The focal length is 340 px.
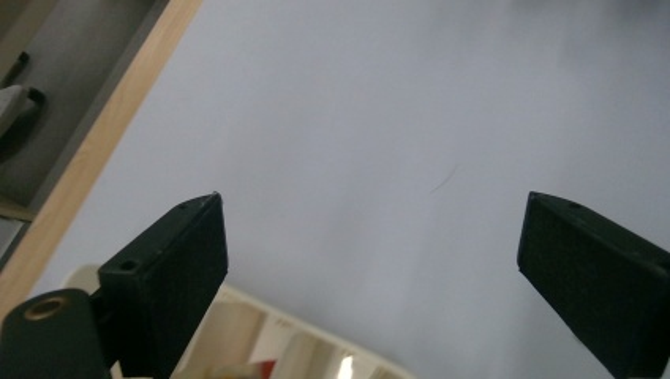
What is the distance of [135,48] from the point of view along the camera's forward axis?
1.334m

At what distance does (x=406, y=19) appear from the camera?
317 mm

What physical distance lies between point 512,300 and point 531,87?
6.30 inches

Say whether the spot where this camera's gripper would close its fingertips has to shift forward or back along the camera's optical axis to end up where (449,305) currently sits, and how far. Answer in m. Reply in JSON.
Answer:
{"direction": "forward", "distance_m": 0.115}

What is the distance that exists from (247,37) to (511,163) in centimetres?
29.3

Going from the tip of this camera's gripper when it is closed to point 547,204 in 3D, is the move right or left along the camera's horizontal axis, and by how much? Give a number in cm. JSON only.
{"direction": "right", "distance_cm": 4.4}

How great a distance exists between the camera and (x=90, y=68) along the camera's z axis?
4.502ft

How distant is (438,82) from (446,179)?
86mm

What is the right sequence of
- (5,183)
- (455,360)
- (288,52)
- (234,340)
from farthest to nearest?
(5,183), (288,52), (234,340), (455,360)

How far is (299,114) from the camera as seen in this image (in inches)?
12.41

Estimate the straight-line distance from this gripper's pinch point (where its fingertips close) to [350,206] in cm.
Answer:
15.9

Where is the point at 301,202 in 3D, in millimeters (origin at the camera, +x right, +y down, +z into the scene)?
(-28, 11, 286)

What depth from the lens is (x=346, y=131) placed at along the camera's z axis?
0.295 metres

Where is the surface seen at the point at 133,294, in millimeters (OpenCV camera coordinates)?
(-36, 19, 61)

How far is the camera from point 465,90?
0.907 feet

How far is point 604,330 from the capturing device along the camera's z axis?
6.9cm

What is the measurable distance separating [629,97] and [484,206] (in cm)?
12.6

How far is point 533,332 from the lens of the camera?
0.210 metres

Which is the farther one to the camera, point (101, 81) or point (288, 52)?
point (101, 81)

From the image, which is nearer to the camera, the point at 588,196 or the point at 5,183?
the point at 588,196

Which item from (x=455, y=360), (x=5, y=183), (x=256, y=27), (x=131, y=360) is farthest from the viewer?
(x=5, y=183)

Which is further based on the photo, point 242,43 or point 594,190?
point 242,43

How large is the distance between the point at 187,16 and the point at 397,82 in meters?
0.300

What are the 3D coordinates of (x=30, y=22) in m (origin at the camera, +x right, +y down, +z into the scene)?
(-0.942, -0.517, 1.057)

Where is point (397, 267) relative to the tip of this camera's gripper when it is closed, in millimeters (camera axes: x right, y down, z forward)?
(35, 49, 133)

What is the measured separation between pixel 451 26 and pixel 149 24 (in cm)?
144.8

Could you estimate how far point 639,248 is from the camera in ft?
0.212
